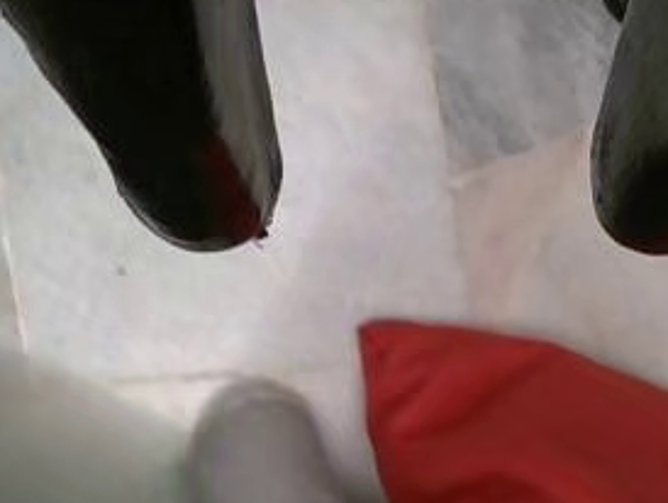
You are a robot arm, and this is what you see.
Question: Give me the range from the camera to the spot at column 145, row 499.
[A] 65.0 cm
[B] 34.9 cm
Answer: [A] 65.0 cm

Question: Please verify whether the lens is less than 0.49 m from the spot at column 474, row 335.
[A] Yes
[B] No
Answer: [B] No

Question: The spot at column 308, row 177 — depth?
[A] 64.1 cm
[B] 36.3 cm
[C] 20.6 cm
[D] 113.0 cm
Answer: [A] 64.1 cm

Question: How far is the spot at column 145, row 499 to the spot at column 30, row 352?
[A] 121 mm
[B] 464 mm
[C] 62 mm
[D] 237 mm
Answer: [A] 121 mm

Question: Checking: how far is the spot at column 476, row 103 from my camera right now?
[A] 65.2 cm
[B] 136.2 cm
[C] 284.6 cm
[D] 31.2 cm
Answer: [A] 65.2 cm

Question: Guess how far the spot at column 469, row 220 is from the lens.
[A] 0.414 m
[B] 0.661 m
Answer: [B] 0.661 m

